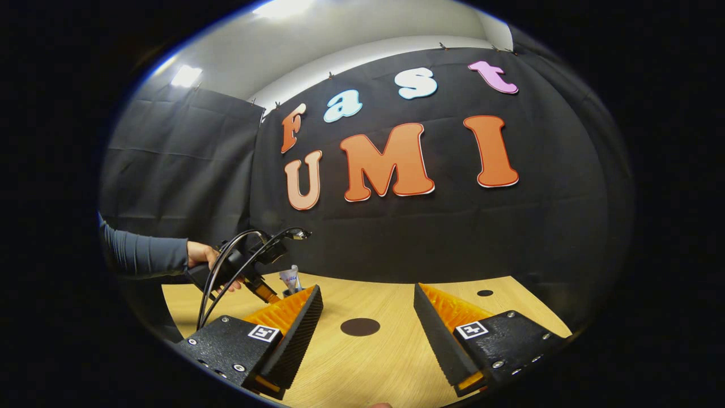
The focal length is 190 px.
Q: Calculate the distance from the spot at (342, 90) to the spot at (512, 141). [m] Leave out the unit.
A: 0.846
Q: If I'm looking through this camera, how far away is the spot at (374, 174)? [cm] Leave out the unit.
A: 67.8
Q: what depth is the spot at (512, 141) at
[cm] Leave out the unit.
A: 42.6
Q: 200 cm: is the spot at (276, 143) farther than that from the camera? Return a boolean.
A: false
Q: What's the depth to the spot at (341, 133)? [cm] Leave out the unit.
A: 75.8
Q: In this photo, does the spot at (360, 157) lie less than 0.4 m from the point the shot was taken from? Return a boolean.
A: false
